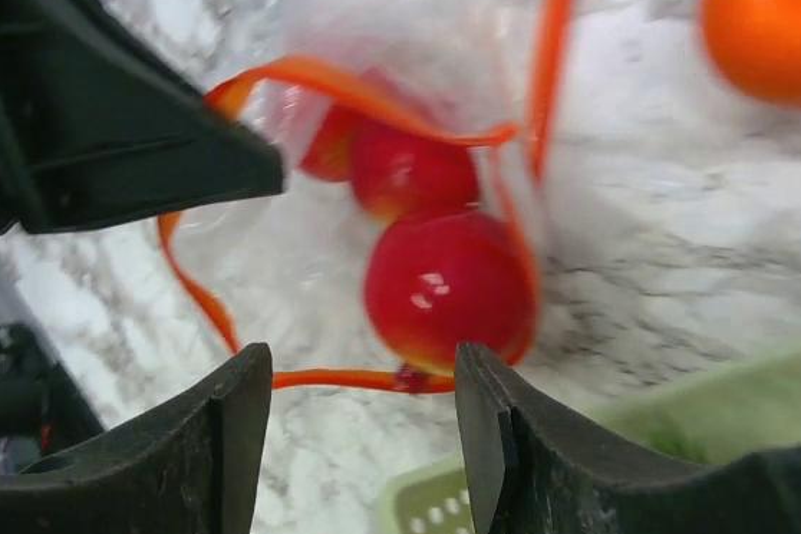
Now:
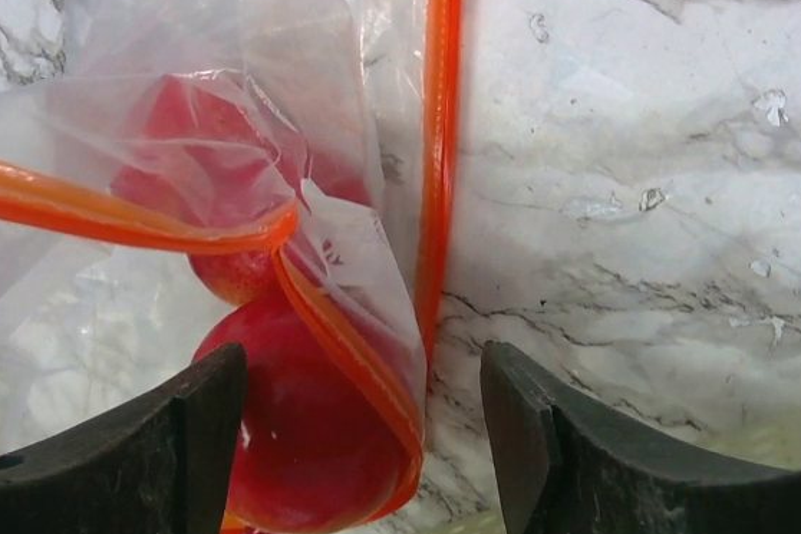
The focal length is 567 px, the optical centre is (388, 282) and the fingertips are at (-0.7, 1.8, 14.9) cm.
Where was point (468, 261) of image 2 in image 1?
[559, 228]
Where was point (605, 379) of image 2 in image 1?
[667, 324]
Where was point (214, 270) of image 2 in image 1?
[379, 188]
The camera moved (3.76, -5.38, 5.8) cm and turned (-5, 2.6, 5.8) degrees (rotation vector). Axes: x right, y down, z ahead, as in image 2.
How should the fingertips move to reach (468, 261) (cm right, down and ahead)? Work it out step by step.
Same point in image 1: (559, 228)
Lens distortion: small
Without the rotation = (559, 228) rotated by (5, -2.6, -5.8) degrees = (525, 163)
Shift in y = 163 − 261 = -98 px
Pixels from centre = 163 − 282 = -119 px
Depth = (focal length × move down − pixels from centre × move ahead) / shift = (567 × (-5.38) − (-119) × 5.8) / (-98) = (-3050.46 − (-690.2)) / (-98) = -2360.26 / (-98) = 24.1 cm
Right of the camera = (x − centre x) × depth / focal length = (468 − 388) × 24.1 / 567 = 3.4 cm
Down from the camera = (y − centre y) × depth / focal length = (261 − 282) × 24.1 / 567 = -0.9 cm
Offset = (right, down, depth) − fingertips = (3.4, -0.9, 24.1) − (-0.7, 1.8, 14.9) = (4.1, -2.7, 9.2) cm
Is that point where the fingertips would close? no
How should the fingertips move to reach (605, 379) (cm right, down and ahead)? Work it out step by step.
Same point in image 1: (667, 324)
Lens distortion: small
Without the rotation = (667, 324) rotated by (5, -2.6, -5.8) degrees = (636, 248)
Shift in y = 248 − 379 = -131 px
Pixels from centre = 248 − 282 = -34 px
Depth = (focal length × move down − pixels from centre × move ahead) / shift = (567 × (-5.38) − (-34) × 5.8) / (-131) = (-3050.46 − (-197.2)) / (-131) = -2853.26 / (-131) = 21.8 cm
Right of the camera = (x − centre x) × depth / focal length = (605 − 388) × 21.8 / 567 = 8.3 cm
Down from the camera = (y − centre y) × depth / focal length = (379 − 282) × 21.8 / 567 = 3.7 cm
Offset = (right, down, depth) − fingertips = (8.3, 3.7, 21.8) − (-0.7, 1.8, 14.9) = (9.0, 1.9, 6.9) cm
Is that point where the fingertips would close? no
